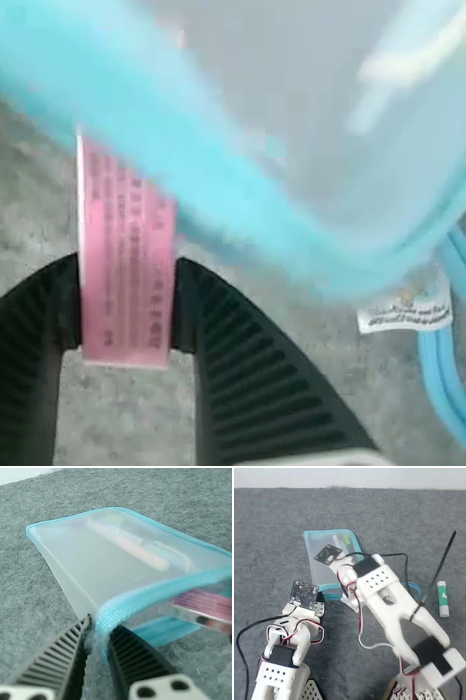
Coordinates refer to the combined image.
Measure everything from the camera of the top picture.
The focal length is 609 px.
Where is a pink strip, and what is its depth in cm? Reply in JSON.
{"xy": [126, 247], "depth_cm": 11.7}
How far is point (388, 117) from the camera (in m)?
0.178
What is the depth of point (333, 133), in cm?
17.9
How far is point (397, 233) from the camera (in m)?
0.186
